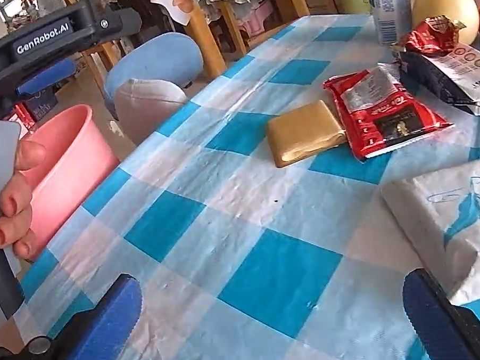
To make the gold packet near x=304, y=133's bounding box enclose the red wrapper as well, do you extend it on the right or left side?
Right
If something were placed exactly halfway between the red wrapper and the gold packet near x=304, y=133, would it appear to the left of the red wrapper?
Yes
